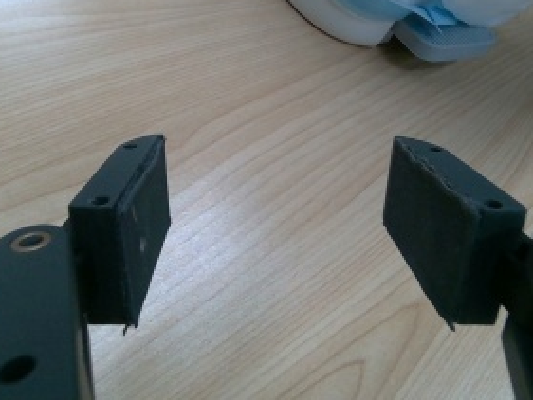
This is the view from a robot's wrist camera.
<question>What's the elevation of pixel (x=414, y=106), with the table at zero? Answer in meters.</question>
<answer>It's 0.000 m up.</answer>
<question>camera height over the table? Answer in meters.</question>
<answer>It's 0.157 m up.</answer>
